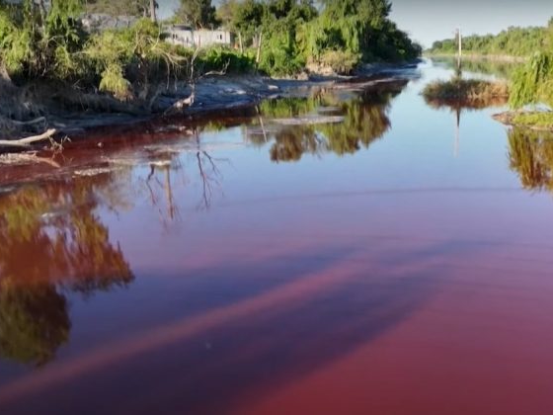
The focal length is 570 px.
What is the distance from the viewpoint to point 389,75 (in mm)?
62212

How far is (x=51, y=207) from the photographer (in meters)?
11.9

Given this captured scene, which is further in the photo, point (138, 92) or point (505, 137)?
point (138, 92)

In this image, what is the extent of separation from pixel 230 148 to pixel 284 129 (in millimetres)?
4430

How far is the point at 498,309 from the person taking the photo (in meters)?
6.85

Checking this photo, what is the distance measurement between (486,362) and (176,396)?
3131 millimetres

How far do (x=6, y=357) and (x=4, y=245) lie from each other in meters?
3.90

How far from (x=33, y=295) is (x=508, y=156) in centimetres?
1353

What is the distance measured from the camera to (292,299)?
7.30m

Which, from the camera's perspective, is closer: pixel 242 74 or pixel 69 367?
pixel 69 367

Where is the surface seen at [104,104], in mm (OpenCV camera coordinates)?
(-7197, -4318, 24142)

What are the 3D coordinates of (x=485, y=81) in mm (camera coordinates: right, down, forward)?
(13723, -8276, 36853)

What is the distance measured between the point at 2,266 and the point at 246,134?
13.7m

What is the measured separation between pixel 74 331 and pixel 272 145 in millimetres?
13126

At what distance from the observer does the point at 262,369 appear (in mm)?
5808

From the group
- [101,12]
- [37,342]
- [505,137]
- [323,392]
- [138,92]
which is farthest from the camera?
[101,12]

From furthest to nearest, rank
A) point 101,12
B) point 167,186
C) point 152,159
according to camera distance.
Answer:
point 101,12 > point 152,159 > point 167,186

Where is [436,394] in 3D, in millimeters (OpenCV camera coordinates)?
(1507, 1757, 5284)

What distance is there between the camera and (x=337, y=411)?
5091 mm

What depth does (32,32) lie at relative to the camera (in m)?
21.3

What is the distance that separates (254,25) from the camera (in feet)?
214

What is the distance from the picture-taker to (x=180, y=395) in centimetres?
540

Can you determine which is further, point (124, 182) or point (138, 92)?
point (138, 92)
